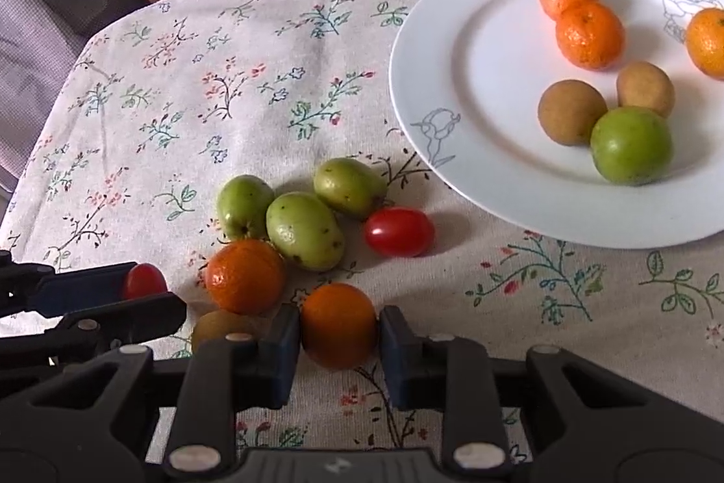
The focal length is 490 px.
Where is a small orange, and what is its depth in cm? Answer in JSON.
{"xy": [338, 325], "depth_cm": 13.5}
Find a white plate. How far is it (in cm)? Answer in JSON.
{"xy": [473, 78], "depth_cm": 22.2}
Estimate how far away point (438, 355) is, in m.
0.098
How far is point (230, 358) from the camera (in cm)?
8.9
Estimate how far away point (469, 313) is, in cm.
16.9
